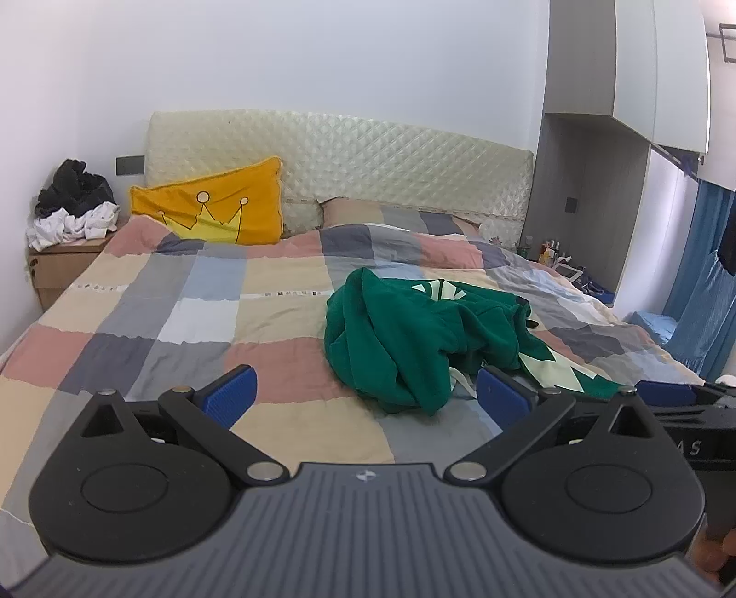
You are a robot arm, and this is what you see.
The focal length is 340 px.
**Question:** Find the depth of point (x=419, y=63). Round it. Reply in plain English.
**Answer:** About 1.4 m from the camera.

**Question:** Tell me which of the yellow cushion seen at (x=216, y=207) and point (x=532, y=117) is more distant from the lens. Reply in plain English.
**Answer:** The more distant is point (x=532, y=117).

**Question:** Estimate the camera's range to the wide bed seen at (x=193, y=313). Round it. Reply in plain English.
**Answer:** About 0.7 m from the camera.

**Question:** How far off is point (x=326, y=275) from whoever took this picture? Round it. Reply in plain English.
**Answer:** Point (x=326, y=275) sits about 1.0 m away.

**Question:** How far off is point (x=509, y=386) from whoever took this picture? Round it. Reply in plain English.
**Answer:** I'd say 0.1 m.

**Question:** Measure the straight-line distance from the wide bed seen at (x=193, y=313) to the yellow cushion seen at (x=216, y=207). Round it. Reply in plain English.
**Answer:** approx 0.6 m

**Question:** How far are point (x=513, y=64) and point (x=509, y=386) from each other? Round it. Reply in plain English.
**Answer:** That's roughly 1.9 m.

**Question:** Let me know the depth of point (x=518, y=191). Round it. Reply in plain English.
**Answer:** I'd say 1.6 m.

